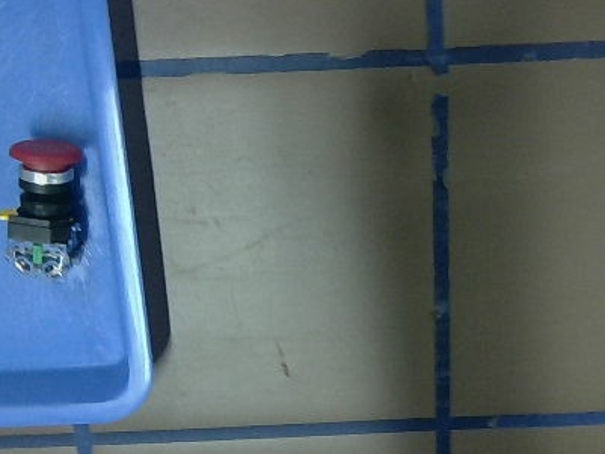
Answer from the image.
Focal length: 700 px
Determine the distance from the surface at 132,64 to the surface at 106,168.
[A] 4.7 inches [B] 1.3 inches [C] 2.5 inches
[C] 2.5 inches
Could you tell me how far apart the surface at 477,142 and the surface at 494,228 really are?
[A] 9.5 inches [B] 2.2 inches [C] 4.5 inches
[B] 2.2 inches
What is the depth value of the surface at 494,228?
[A] 16.9 inches [B] 167.7 inches [C] 36.3 inches [D] 78.0 inches
[A] 16.9 inches
the depth at the surface at 132,64?
[A] 25.4 inches [B] 40.4 inches [C] 16.0 inches [D] 64.2 inches
[C] 16.0 inches
What distance is the surface at 477,142 from the camera at?
[A] 7.9 inches [B] 16.3 inches [C] 11.3 inches [D] 23.5 inches
[B] 16.3 inches
